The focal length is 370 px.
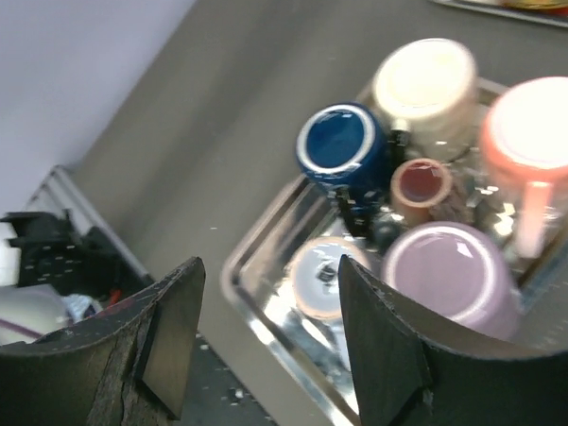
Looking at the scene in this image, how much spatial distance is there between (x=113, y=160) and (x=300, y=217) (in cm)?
38.3

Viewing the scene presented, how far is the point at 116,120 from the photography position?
0.665 meters

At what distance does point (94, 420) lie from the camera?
0.203 feet

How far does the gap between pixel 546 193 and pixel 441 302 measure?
107 millimetres

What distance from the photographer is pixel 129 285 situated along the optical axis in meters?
0.499

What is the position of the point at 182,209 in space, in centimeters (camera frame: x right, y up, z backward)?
(-14.1, 0.5, -51.5)

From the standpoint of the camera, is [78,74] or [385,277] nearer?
[385,277]

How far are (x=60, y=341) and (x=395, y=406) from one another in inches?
2.81

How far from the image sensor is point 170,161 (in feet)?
1.840

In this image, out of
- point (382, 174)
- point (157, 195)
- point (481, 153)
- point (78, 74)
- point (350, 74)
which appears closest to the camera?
point (481, 153)

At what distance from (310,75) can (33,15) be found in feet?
1.452

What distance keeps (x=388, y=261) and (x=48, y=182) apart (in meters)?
0.675

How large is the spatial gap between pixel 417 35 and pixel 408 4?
0.053 meters

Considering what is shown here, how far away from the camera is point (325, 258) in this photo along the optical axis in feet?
0.970

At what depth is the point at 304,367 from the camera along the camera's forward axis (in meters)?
0.362

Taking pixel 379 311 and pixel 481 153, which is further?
pixel 481 153

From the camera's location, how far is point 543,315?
0.968 ft

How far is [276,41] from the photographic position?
543 millimetres

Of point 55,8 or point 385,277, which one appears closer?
point 385,277

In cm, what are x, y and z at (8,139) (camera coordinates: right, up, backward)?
(-47.0, 12.6, -62.1)

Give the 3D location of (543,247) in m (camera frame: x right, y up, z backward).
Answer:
(0.216, -0.028, -0.307)

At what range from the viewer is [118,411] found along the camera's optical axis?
6.8cm

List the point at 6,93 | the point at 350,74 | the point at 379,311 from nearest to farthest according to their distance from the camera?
the point at 379,311
the point at 350,74
the point at 6,93
